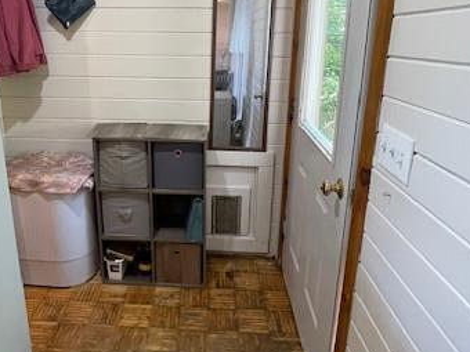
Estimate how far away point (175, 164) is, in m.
2.127
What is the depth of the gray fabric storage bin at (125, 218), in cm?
219.5
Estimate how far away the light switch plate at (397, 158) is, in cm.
96.8
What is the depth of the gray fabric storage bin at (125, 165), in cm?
210.9
